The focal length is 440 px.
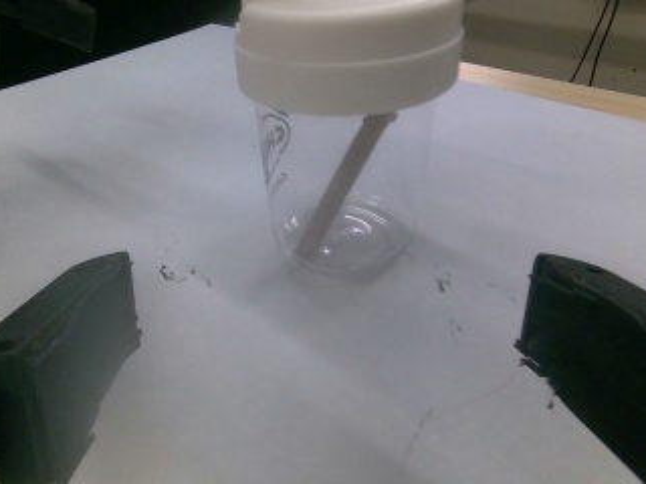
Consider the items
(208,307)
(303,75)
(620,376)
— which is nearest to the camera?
(620,376)

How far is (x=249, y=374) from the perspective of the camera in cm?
16.9

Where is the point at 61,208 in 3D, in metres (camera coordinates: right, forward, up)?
(-0.159, 0.255, 0.020)

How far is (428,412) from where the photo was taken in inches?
6.24

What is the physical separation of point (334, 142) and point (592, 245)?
0.152 m

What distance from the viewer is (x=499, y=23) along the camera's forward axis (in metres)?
1.346

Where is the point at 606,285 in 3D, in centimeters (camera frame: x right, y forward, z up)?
(4.9, 8.0, -0.8)

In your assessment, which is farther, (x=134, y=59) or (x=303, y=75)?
(x=134, y=59)

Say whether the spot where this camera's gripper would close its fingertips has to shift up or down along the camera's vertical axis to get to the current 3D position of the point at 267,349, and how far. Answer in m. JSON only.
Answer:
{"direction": "down", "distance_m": 0.038}

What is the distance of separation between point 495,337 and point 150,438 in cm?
13.8

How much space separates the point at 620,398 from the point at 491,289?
0.437 feet

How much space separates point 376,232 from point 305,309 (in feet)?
0.151

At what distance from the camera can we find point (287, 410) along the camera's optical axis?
0.158m

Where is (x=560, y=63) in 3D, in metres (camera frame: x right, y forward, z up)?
(0.685, 1.324, 0.519)

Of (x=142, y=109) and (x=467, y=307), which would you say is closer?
(x=467, y=307)

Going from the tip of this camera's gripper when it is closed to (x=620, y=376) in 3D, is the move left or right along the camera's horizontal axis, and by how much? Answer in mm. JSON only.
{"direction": "right", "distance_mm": 48}

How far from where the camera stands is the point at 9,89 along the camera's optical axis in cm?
41.2

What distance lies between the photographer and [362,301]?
19.8 centimetres

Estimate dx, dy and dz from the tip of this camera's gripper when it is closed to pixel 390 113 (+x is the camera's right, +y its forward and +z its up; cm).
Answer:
(2.3, 3.7, 5.0)

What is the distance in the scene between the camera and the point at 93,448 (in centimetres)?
14.5

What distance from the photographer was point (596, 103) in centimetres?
40.5

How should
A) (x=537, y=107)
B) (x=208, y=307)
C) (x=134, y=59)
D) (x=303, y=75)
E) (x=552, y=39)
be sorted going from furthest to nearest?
(x=552, y=39) → (x=134, y=59) → (x=537, y=107) → (x=208, y=307) → (x=303, y=75)

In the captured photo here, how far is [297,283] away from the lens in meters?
0.207

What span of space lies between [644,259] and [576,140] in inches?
4.75

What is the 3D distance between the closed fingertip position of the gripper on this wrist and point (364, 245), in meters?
0.087
